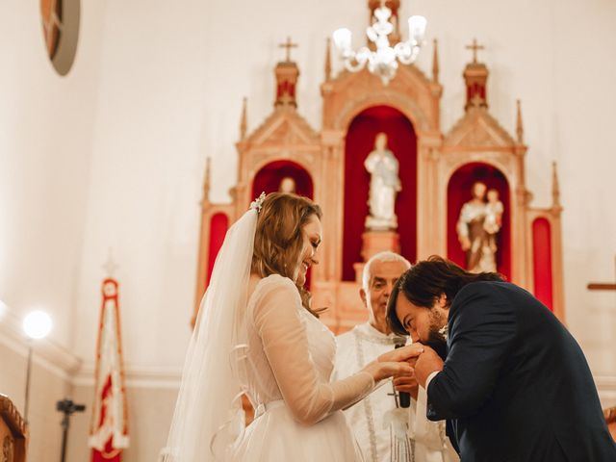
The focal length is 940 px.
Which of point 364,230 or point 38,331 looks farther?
point 364,230

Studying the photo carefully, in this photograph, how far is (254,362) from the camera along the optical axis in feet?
11.4

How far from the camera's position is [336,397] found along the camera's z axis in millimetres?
3330

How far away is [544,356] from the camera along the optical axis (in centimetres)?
303

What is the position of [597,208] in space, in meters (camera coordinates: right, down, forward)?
(2.83, -0.22, 9.17)

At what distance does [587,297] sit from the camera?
29.4 feet

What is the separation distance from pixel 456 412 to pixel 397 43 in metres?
6.50

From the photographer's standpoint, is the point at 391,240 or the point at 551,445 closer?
the point at 551,445

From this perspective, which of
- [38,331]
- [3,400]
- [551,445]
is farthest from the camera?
[38,331]

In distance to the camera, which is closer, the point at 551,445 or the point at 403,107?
the point at 551,445

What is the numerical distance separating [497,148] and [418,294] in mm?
5851

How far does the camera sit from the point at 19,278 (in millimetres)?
7613

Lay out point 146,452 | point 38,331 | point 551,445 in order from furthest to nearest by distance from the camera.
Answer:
point 146,452, point 38,331, point 551,445

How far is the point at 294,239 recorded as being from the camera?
3.61 meters

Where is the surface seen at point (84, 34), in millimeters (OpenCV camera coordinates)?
(-2277, -2003, 9531)

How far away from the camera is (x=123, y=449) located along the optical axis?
28.0 feet

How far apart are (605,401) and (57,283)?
5190 millimetres

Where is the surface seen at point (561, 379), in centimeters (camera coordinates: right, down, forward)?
(81, 48, 299)

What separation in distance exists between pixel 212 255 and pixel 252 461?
18.3 ft

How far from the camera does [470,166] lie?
9.30 metres

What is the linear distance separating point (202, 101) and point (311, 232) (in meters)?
6.44

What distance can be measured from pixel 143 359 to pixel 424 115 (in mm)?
3613

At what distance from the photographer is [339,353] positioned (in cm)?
530
